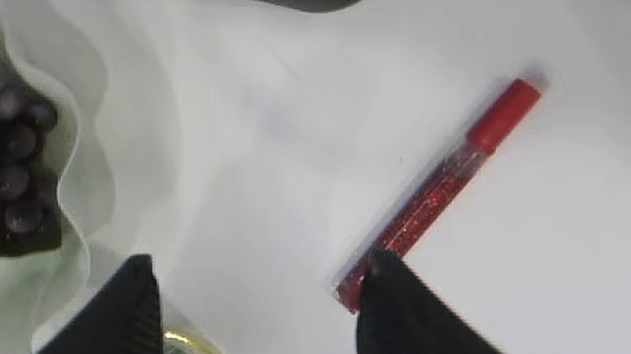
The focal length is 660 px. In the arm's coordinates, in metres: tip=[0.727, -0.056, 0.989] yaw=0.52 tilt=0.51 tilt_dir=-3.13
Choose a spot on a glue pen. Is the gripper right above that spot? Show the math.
Glue pen: pixel (440, 190)
Spot straight below the gripper: (438, 118)
Error right in the picture ≈ 0.005 m
Error up in the picture ≈ -0.030 m
Picture right, in the arm's axes = (cos(yaw), sin(yaw)) = (cos(0.52), sin(0.52)) = (0.868, 0.497)
Picture up, in the arm's axes = (-sin(yaw), cos(yaw)) = (-0.497, 0.868)
Move = error right × picture right + error up × picture up = 0.005 × (0.868, 0.497) + (-0.030) × (-0.497, 0.868) = (0.019, -0.024) m
New position = tip + move = (0.727, -0.056) + (0.019, -0.024) = (0.746, -0.080) m
Length of the move = √(0.019² + (-0.024)²) = 0.031 m
Lined up (within 0.02 m)? 0.031 ≥ 0.02, so no
